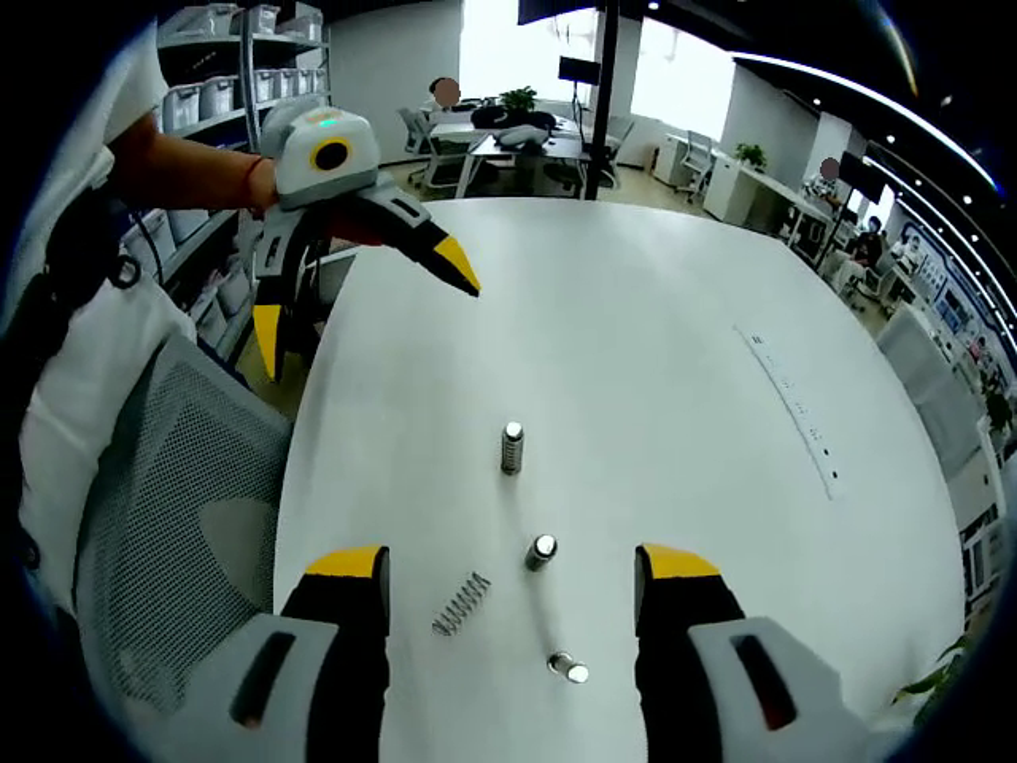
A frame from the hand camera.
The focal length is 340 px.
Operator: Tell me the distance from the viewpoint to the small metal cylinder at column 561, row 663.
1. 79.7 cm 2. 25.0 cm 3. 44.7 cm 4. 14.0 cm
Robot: 4. 14.0 cm
